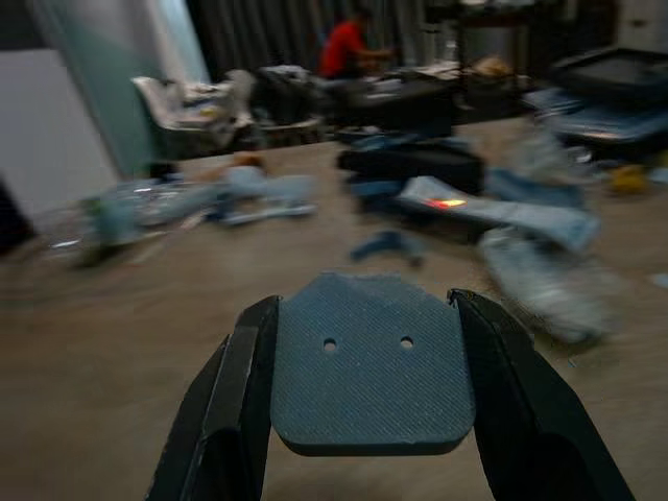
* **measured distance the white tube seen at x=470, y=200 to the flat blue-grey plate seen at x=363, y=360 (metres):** 0.314
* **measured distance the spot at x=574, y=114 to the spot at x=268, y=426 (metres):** 0.514
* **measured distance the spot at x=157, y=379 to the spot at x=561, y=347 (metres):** 0.260
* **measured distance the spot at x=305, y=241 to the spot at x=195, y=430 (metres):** 0.369
